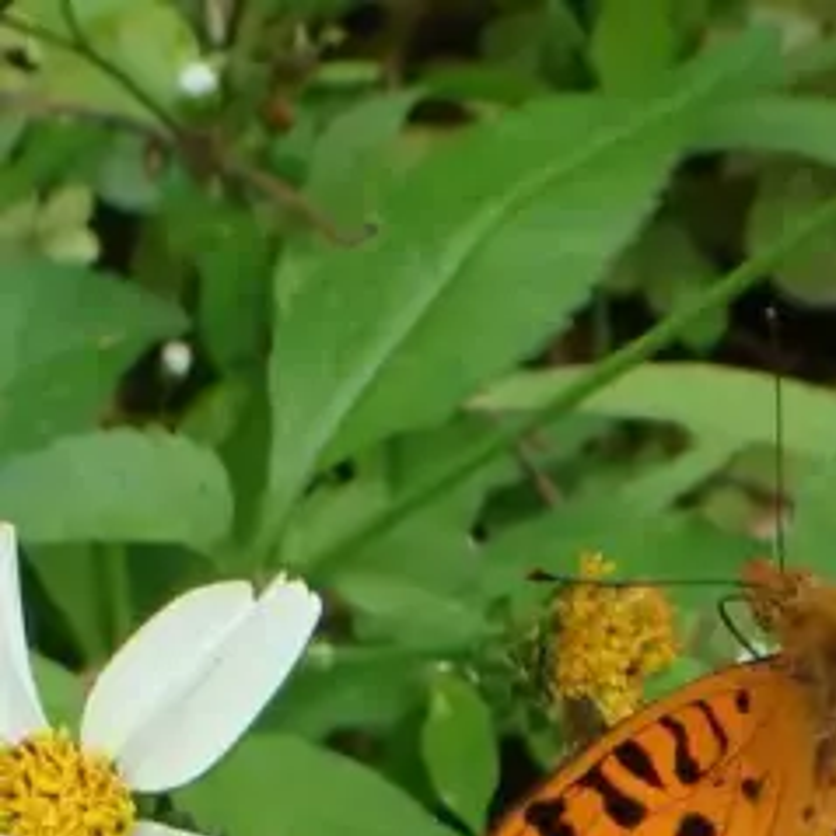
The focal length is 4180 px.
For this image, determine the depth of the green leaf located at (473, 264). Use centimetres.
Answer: 27.9 centimetres
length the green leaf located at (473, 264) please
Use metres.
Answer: 0.045 metres
